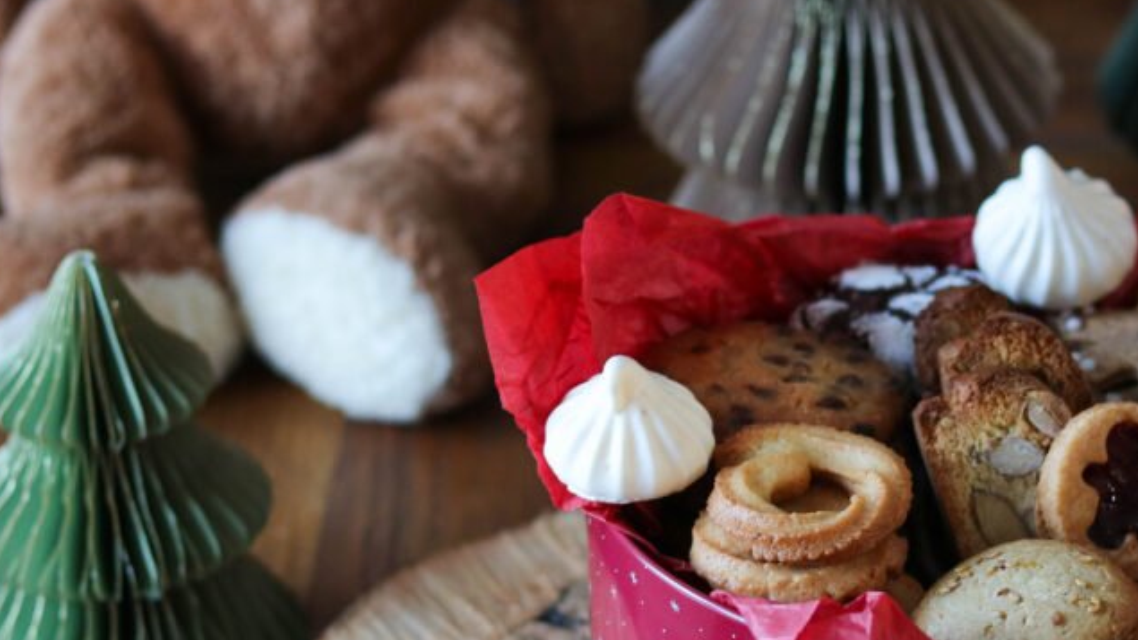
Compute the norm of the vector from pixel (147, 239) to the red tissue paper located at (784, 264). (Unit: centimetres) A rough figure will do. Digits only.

22

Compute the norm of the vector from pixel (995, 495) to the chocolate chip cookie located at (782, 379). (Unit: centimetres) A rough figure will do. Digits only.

6

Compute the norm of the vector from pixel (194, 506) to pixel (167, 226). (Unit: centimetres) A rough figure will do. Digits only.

16

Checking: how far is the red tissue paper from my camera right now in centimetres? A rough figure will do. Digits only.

81

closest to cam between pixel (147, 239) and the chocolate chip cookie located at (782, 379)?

chocolate chip cookie located at (782, 379)

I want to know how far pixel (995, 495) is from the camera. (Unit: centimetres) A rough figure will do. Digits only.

74

